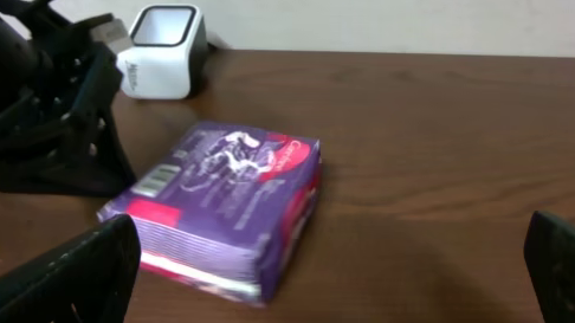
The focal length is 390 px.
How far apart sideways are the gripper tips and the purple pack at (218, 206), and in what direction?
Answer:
left 6.9 cm
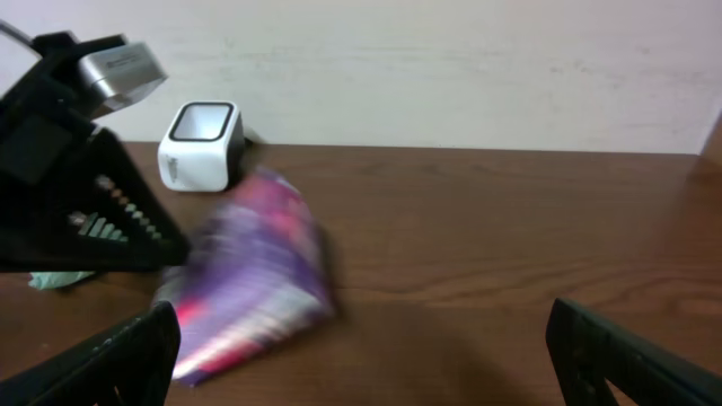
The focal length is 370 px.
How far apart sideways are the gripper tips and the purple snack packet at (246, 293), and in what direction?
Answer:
left 7.2 cm
